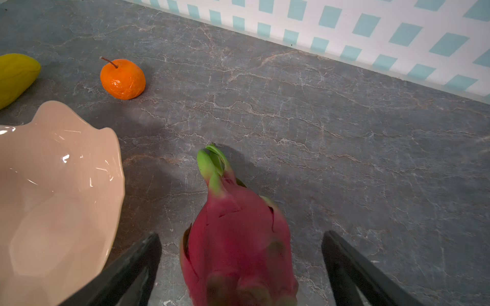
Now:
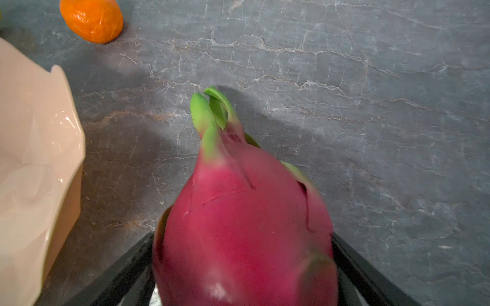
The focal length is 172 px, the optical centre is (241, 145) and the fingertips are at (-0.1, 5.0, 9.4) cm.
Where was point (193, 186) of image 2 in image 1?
[207, 211]
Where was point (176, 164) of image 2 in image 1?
[184, 199]
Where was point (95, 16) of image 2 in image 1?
[127, 83]
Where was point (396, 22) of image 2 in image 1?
[341, 100]
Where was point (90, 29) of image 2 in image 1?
[122, 91]
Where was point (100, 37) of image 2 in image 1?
[127, 96]
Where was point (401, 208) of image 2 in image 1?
[346, 234]
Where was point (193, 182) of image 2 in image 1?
[207, 209]
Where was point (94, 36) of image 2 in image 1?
[123, 96]
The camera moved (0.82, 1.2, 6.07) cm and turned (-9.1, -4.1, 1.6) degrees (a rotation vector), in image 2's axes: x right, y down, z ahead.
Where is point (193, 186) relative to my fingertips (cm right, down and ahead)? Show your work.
In image 1: (207, 211)
Lens distortion: small
Without the rotation = (207, 211) rotated by (9.1, 4.1, -1.6) degrees = (222, 181)
Shift in x = 222 - 193 = 29 px
Pixels from centre = 222 - 241 = -19 px
Depth = (focal length · move right - pixels from centre · move ahead) / shift = (172 · 0.82 - (-19) · 6.07) / 29 = (141.04 - (-115.33)) / 29 = 256.37 / 29 = 8.8 cm
Right of the camera = (x - centre x) · depth / focal length = (193 - 241) · 8.8 / 172 = -2.5 cm
Down from the camera = (y - centre y) · depth / focal length = (186 - 145) · 8.8 / 172 = 2.1 cm
Offset = (right, down, depth) - fingertips = (-2.5, 2.1, 8.8) - (-0.1, 5.0, 9.4) = (-2.4, -2.9, -0.6) cm
Between the fingers? no
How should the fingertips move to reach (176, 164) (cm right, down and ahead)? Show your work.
In image 1: (184, 199)
Lens distortion: small
Without the rotation = (184, 199) rotated by (9.1, 4.1, -1.6) degrees = (200, 171)
Shift in x = 200 - 176 = 24 px
Pixels from centre = 200 - 241 = -41 px
Depth = (focal length · move right - pixels from centre · move ahead) / shift = (172 · 0.82 - (-41) · 6.07) / 24 = (141.04 - (-248.87)) / 24 = 389.91 / 24 = 16.2 cm
Right of the camera = (x - centre x) · depth / focal length = (176 - 241) · 16.2 / 172 = -6.1 cm
Down from the camera = (y - centre y) · depth / focal length = (164 - 145) · 16.2 / 172 = 1.8 cm
Offset = (right, down, depth) - fingertips = (-6.1, 1.8, 16.2) - (-0.1, 5.0, 9.4) = (-6.0, -3.2, 6.8) cm
Between the fingers? no
